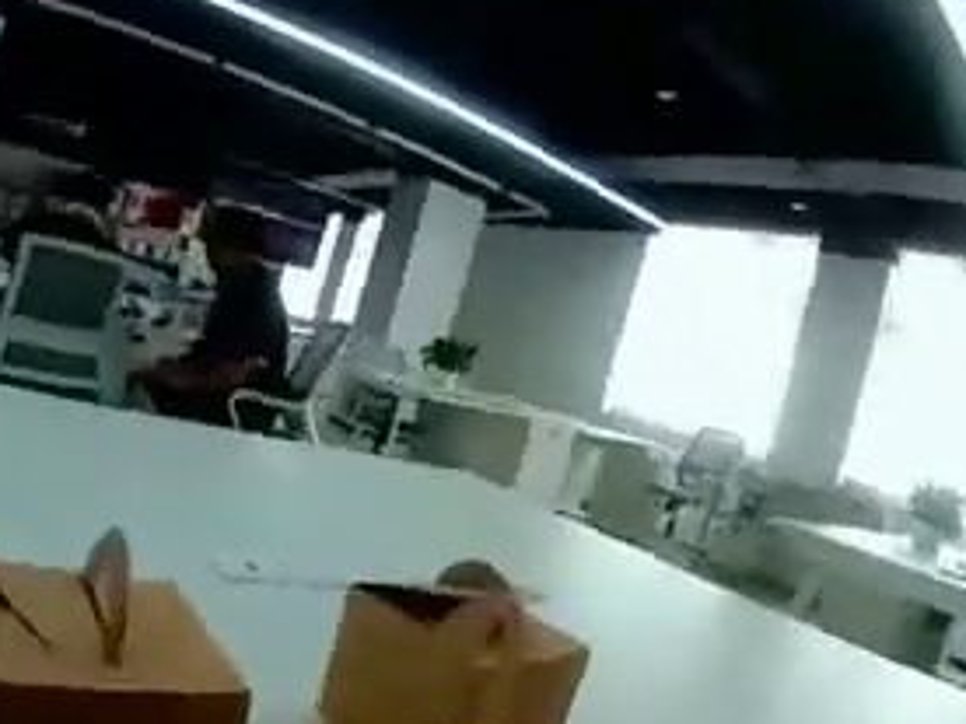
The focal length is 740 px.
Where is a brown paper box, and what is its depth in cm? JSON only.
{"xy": [449, 655], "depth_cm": 32.6}
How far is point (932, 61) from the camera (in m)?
2.523
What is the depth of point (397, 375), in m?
4.426
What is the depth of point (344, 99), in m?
4.965
